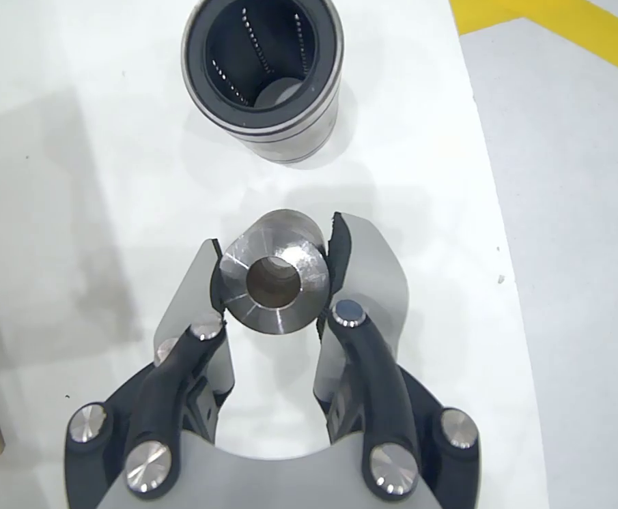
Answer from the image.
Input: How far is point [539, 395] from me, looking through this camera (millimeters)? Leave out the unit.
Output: 753
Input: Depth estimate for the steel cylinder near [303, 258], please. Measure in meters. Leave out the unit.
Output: 0.097
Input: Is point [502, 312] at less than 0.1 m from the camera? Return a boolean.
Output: False
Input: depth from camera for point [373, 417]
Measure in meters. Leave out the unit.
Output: 0.069
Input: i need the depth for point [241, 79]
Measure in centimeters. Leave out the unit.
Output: 12.7
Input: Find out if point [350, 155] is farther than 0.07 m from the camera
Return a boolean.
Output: True
